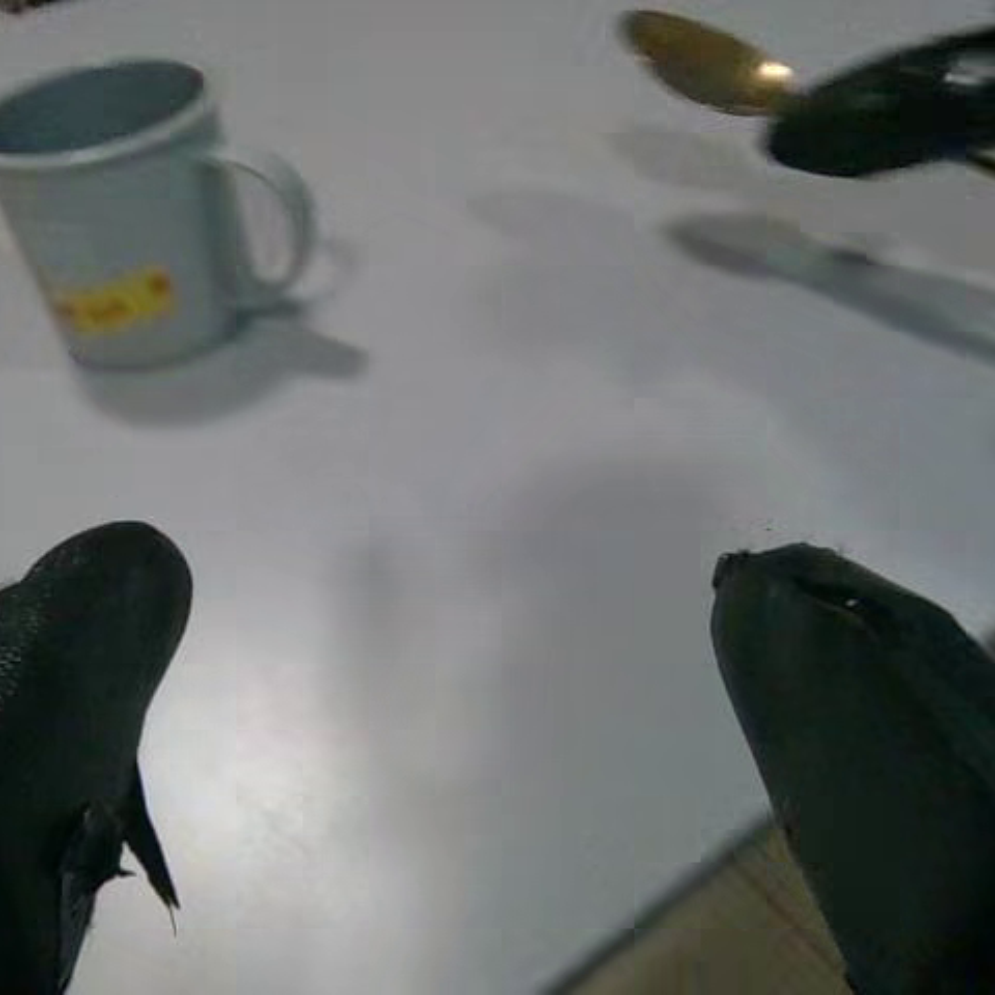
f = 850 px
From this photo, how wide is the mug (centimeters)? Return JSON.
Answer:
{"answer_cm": 7.8}
